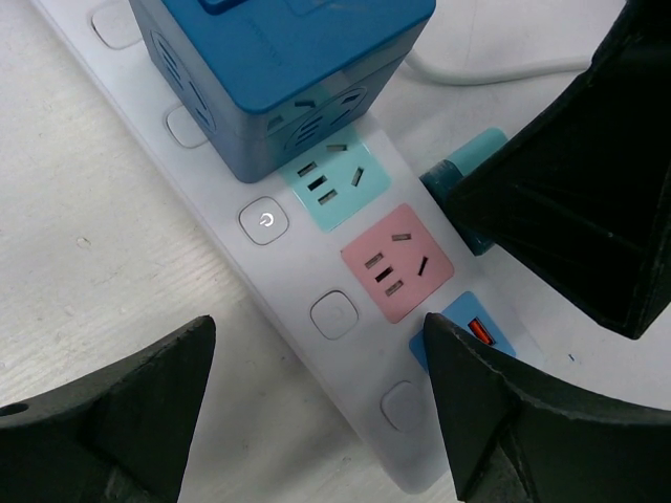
In the actual world, the strip at [299, 267] is how far from the blue cube adapter at [283, 73]? Use millimetres. Number only.
71

please estimate depth for the plug at [446, 176]
Use millimetres. Number only.
161

Am I right that the blue cube adapter at [283, 73] is closer to the camera than pixel [426, 218], or not? Return a boolean.
True

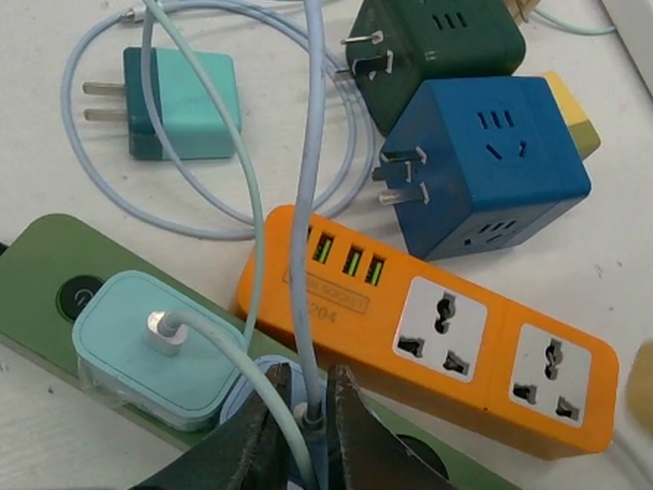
In the actual world, the dark green cube at [430, 27] is how far from the green strip at [28, 278]? Use millimetres. Number only.
183

please estimate depth for the green strip at [28, 278]
Use millimetres. Number only.
189

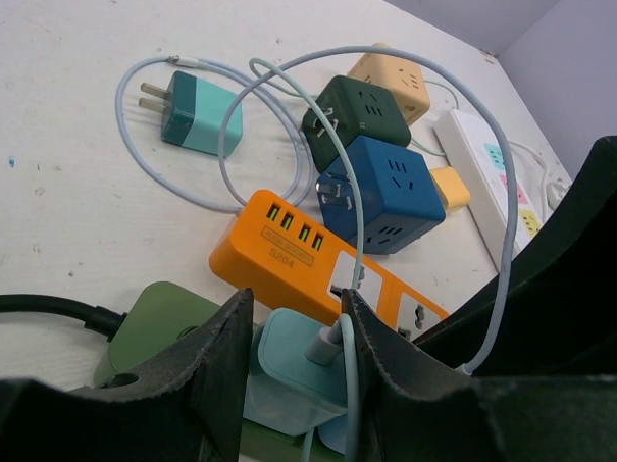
In the actual world, the dark blue cube adaptor at [381, 194] is how far from pixel [189, 289]? Use millimetres. Number only.
122

please estimate depth for the dark blue cube adaptor at [381, 194]
Use millimetres. Number only.
239

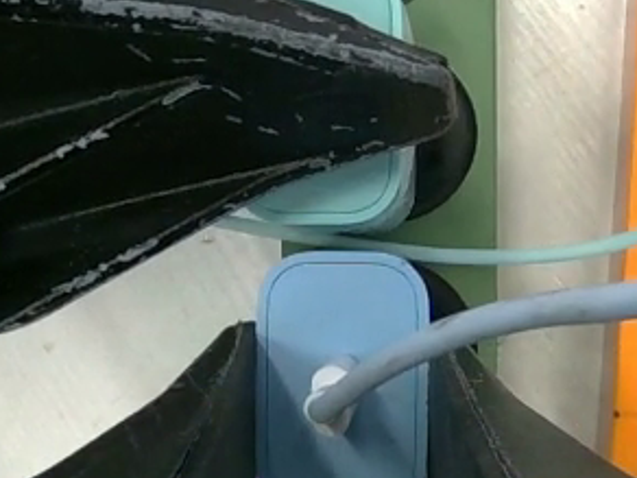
In the actual world, the blue plug at [369, 461] is how far from pixel [544, 359]? Use millimetres. Number only.
83

please estimate depth for the blue plug at [369, 461]
Use millimetres. Number only.
135

